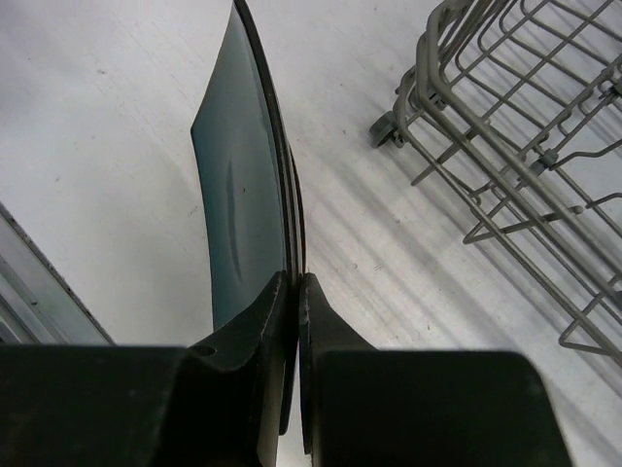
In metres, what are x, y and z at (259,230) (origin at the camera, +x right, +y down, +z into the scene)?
(-0.024, -0.004, 0.175)

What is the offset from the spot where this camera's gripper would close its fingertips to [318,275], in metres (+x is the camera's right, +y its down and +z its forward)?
(0.012, 0.015, 0.177)

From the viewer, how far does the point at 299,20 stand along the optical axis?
0.364 meters

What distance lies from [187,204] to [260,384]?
279 mm

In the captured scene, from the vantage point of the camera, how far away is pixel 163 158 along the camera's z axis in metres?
0.332

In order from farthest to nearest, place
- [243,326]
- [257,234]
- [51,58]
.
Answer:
1. [51,58]
2. [257,234]
3. [243,326]

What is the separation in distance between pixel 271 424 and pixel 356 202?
0.262 metres

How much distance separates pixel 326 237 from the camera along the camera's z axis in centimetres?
33.2

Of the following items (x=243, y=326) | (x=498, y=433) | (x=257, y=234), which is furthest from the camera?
(x=257, y=234)

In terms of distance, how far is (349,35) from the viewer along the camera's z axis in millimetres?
366

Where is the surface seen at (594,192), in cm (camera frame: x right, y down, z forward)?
(26.7, -4.4, 35.5)

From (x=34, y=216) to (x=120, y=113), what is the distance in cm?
11.3

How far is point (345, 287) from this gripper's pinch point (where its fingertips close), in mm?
182

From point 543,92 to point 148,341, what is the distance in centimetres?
42.1

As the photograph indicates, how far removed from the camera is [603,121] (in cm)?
36.7

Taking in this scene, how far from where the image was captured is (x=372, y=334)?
322 mm

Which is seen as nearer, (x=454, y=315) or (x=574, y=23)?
(x=454, y=315)

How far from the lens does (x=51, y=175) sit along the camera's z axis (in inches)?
12.70

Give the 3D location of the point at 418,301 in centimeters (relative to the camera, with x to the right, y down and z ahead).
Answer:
(9.3, 5.3, 32.9)

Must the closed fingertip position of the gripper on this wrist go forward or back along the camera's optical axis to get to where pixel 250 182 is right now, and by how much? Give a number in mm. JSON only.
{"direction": "forward", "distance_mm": 28}

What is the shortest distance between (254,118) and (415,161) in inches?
8.82

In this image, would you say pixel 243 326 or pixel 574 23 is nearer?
pixel 243 326

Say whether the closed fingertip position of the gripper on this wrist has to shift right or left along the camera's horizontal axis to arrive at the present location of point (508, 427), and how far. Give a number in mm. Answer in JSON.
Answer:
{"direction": "right", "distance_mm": 22}

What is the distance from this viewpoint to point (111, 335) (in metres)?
0.305

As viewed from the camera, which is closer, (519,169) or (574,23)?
(519,169)

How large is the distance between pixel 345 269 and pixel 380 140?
114 mm

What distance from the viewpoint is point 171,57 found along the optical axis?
348 millimetres
